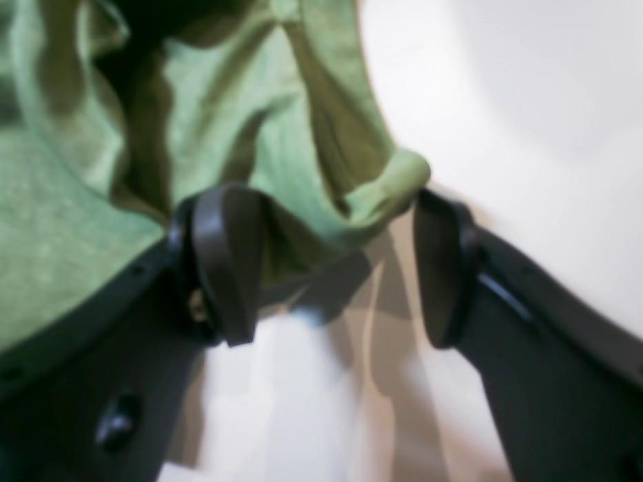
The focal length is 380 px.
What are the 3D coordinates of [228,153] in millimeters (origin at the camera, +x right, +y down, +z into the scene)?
(-29, -27, 119)

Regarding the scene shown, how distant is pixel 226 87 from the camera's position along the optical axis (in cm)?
12.1

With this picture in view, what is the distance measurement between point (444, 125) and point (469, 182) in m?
0.023

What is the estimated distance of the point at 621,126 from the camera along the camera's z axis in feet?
0.432

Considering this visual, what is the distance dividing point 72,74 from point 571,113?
0.547 ft

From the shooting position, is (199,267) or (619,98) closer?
(199,267)

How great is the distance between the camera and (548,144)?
5.24 inches

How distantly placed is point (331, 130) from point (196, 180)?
0.046m

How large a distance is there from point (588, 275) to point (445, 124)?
0.242ft

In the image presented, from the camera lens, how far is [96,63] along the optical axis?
0.120m

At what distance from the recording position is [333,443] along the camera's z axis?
129 millimetres

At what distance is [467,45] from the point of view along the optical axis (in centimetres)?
13.8

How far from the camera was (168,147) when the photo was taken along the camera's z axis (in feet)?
0.403

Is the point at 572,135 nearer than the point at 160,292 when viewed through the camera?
No

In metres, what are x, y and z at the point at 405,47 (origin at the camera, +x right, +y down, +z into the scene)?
(0.031, -0.072, 0.139)

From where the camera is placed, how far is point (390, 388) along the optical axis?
0.425 feet

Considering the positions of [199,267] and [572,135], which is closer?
[199,267]

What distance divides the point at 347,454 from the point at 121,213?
4.31 inches

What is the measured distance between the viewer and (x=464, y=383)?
0.421ft

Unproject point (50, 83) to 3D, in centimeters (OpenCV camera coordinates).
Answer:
(-7.9, -4.6, 11.3)
